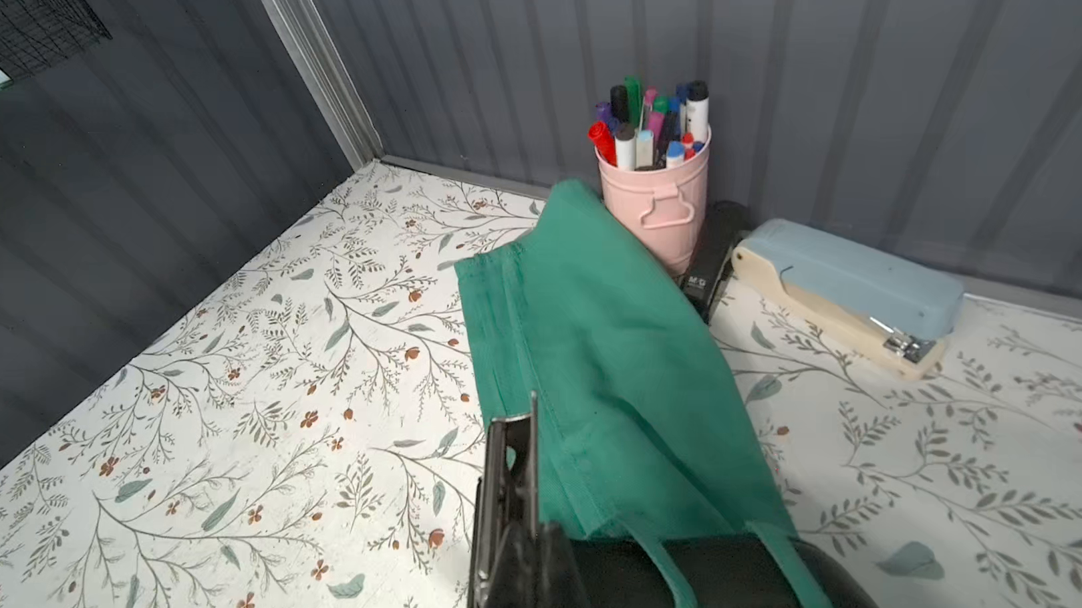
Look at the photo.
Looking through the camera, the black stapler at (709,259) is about 37.5 centimetres away.
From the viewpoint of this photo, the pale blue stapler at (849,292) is 31.7 centimetres away.
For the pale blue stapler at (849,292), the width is 6.5 centimetres.
